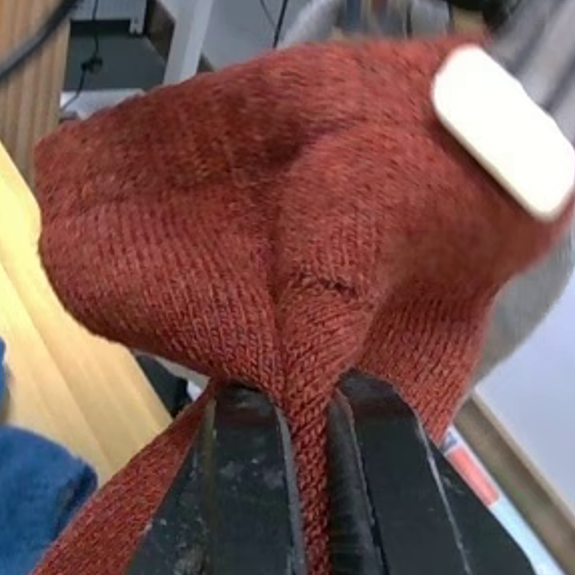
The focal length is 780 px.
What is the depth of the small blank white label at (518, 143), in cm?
11.0
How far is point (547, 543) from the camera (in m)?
1.13
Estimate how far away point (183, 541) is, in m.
0.07
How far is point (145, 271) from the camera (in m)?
0.10
